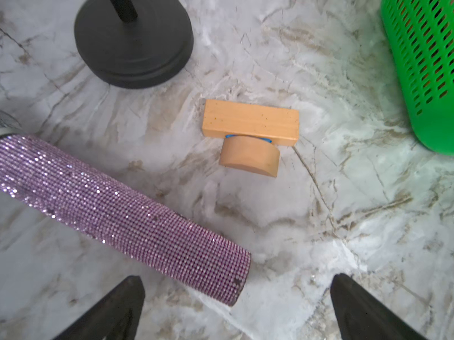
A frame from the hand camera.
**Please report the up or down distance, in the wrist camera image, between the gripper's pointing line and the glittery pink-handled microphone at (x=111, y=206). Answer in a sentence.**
The up/down offset of the glittery pink-handled microphone at (x=111, y=206) from the tool axis, in the tool frame, is 0.016 metres up.

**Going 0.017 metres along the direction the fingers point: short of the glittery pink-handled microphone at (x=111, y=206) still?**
Yes.

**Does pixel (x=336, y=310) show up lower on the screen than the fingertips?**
Yes.

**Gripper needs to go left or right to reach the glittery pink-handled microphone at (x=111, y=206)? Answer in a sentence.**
Horizontally, the glittery pink-handled microphone at (x=111, y=206) is offset from the gripper to the left.

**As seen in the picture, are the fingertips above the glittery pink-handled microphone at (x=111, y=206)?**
No.

